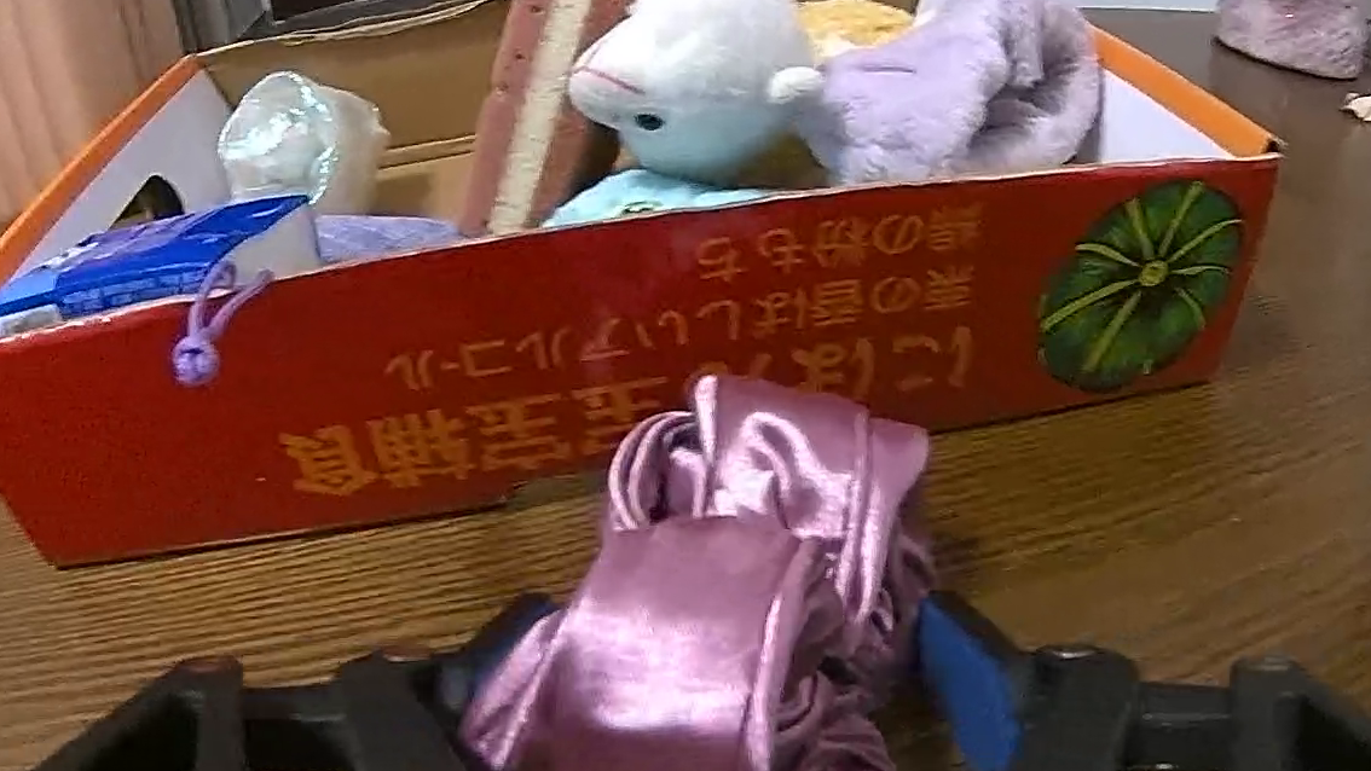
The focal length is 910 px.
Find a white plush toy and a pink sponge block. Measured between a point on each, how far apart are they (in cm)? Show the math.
White plush toy: pixel (707, 79), depth ≈ 20.7 cm
Pink sponge block: pixel (551, 86), depth ≈ 23.7 cm
Difference in the image plane ≈ 4.5 cm
Depth difference = 23.7 - 20.7 = 3.0 cm
Total distance = √(difference in the image plane² + depth difference²) = √(4.5² + 3.0²) = 5.4 cm
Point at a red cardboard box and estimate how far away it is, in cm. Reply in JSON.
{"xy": [457, 417], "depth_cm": 17.8}
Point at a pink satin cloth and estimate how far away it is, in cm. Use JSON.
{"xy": [733, 561], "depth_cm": 11.6}
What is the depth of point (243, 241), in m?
0.168
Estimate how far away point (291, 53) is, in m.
0.322
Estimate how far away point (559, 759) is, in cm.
10.1
